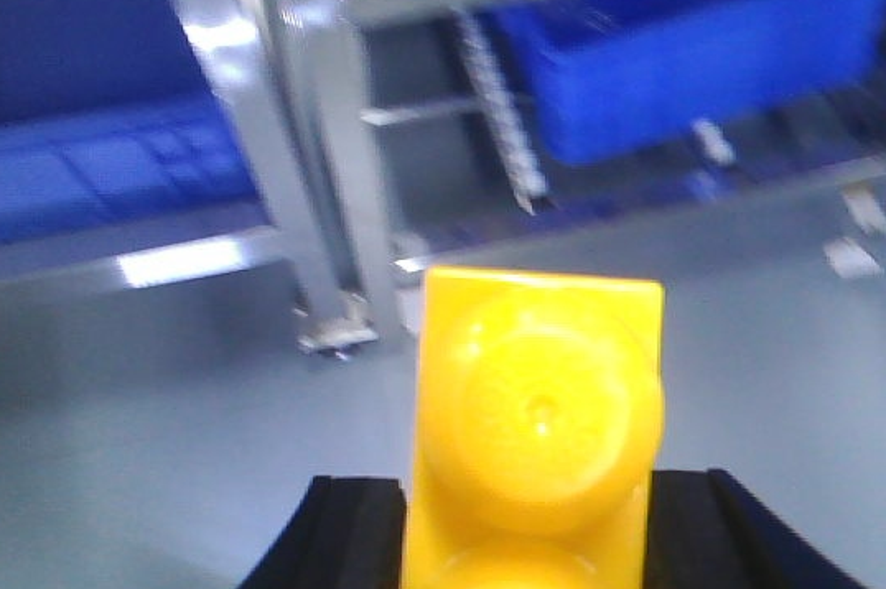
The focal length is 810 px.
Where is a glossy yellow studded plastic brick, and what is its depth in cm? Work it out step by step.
Position in the image: (529, 509)
Edges: (411, 500), (646, 518)
Size in pixels = sqrt((646 - 411)^2 + (518 - 500)^2) = 236 px
Actual size: about 3.0 cm
Distance = focal length * actual size / size in pixels = 810 * 3.0 / 236 = 10.3 cm
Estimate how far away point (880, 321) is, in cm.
123.6
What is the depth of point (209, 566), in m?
1.02
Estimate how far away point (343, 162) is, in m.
0.73
